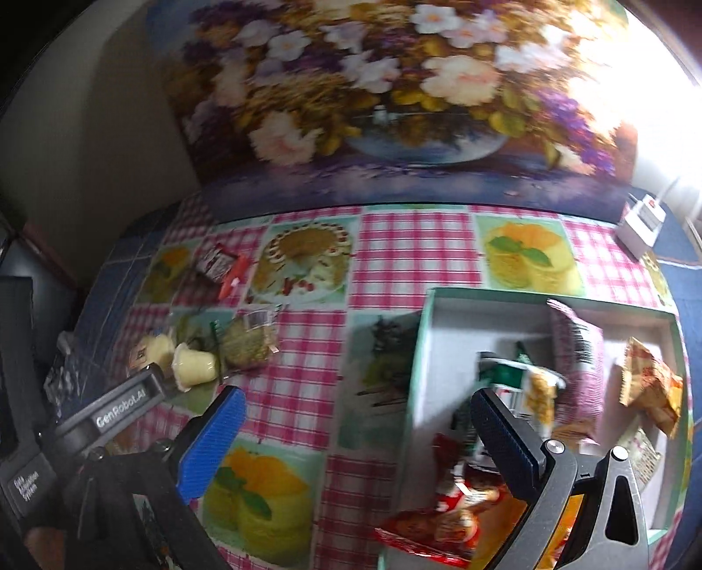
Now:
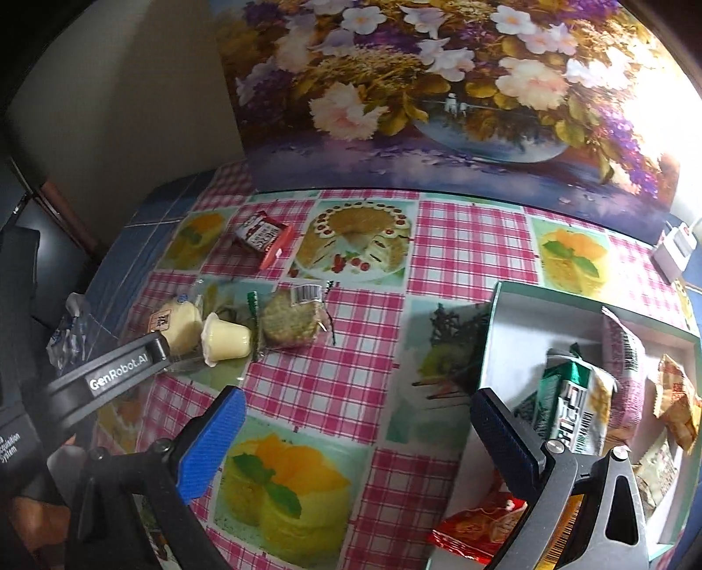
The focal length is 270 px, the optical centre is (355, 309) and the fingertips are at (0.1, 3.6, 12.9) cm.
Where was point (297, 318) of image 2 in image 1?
[251, 342]
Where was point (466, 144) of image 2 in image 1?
[400, 153]
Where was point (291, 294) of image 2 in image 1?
[244, 321]
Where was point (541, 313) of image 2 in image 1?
[483, 314]
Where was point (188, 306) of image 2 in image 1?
[162, 338]
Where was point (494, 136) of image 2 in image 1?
[427, 140]
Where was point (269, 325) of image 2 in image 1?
[228, 351]
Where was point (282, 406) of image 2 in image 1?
[247, 422]
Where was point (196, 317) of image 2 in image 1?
[170, 348]
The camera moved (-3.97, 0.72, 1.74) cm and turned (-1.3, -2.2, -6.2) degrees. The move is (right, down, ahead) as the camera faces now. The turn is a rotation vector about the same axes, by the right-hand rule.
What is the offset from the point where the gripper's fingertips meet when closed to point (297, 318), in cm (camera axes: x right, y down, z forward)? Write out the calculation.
Same point in image 1: (251, 342)
Lens distortion: too large to triangulate
Estimated depth ~ 21.0 cm
Right of the camera = (x - centre x) * depth / focal length = (297 - 355) * 21.0 / 270 = -4.5 cm
Down from the camera = (y - centre y) * depth / focal length = (318 - 309) * 21.0 / 270 = 0.7 cm
From the fingertips = (right, down, depth) - fingertips = (-4.5, 0.7, 21.0) - (0.1, 3.6, 12.9) = (-4.6, -2.9, 8.1) cm
Would the fingertips close on that exact spot? no
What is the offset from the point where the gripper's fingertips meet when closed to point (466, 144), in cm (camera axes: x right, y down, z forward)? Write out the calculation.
Same point in image 1: (400, 153)
Lens distortion: too large to triangulate
Estimated depth ~ 22.4 cm
Right of the camera ~ 11.4 cm
Down from the camera ~ -17.0 cm
From the fingertips = (right, down, depth) - fingertips = (11.4, -17.0, 22.4) - (0.1, 3.6, 12.9) = (11.3, -20.6, 9.5) cm
Would the fingertips close on that exact spot? no
